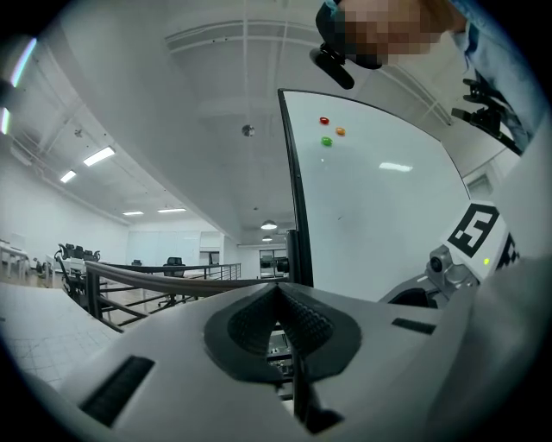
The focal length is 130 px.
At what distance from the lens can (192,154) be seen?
190.6 centimetres

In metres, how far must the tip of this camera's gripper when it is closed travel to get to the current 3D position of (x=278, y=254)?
4.953

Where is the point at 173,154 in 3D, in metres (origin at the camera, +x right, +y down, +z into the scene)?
(-1.500, -0.975, 1.478)

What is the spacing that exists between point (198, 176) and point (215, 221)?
1.333 metres

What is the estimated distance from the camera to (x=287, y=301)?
0.286 feet

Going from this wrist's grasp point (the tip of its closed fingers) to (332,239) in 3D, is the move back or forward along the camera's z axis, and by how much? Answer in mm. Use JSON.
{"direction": "forward", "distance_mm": 114}

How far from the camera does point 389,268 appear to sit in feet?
0.693

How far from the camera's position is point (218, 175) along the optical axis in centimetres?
291.7

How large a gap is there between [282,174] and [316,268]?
11.781 feet

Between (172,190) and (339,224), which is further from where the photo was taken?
(172,190)

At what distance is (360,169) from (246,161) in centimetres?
319.2

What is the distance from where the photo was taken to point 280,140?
255.7cm

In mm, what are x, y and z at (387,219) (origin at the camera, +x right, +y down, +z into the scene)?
(249, -5, 240)

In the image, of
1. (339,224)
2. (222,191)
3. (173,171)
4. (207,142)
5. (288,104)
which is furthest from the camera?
(222,191)

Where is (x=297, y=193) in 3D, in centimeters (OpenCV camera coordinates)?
(4.1, -5.4, 24.4)

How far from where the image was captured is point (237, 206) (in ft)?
14.440

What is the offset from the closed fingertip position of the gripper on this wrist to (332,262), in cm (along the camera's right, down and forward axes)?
(8.9, 1.7, 10.2)

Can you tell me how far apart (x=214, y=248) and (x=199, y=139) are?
3778mm

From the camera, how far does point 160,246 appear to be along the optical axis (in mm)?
3991

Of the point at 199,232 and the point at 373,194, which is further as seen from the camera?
the point at 199,232

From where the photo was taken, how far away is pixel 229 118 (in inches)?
77.19

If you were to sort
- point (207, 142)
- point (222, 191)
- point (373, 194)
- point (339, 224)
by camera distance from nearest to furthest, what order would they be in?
point (339, 224), point (373, 194), point (207, 142), point (222, 191)

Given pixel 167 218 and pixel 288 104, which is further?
pixel 167 218

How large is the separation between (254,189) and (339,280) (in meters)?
3.952

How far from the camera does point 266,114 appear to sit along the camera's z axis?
198.8cm

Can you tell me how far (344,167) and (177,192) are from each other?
235.9 cm

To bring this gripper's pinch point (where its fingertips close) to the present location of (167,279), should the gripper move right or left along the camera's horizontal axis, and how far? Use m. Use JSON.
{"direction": "left", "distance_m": 0.575}
